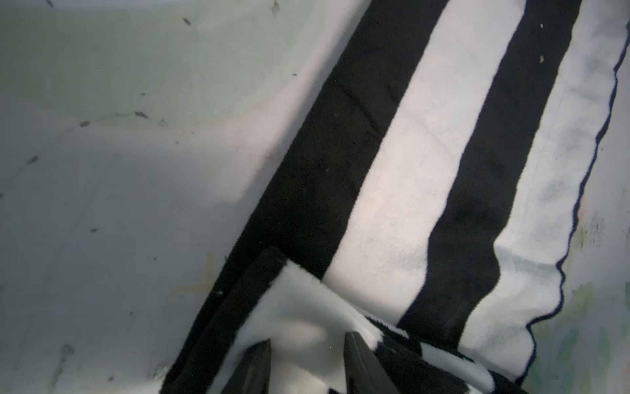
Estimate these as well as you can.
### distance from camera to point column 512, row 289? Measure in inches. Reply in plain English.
From the lens, point column 512, row 289 is about 6 in away.

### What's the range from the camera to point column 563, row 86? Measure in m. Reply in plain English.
In camera coordinates, point column 563, row 86 has a depth of 0.19 m.

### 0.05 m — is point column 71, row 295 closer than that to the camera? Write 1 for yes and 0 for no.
0

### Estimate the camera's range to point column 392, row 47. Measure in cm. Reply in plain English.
Point column 392, row 47 has a depth from the camera of 13 cm.

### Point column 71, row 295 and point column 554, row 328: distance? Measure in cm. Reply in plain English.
The Euclidean distance from point column 71, row 295 to point column 554, row 328 measures 35 cm.

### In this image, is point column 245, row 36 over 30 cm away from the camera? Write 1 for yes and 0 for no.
0

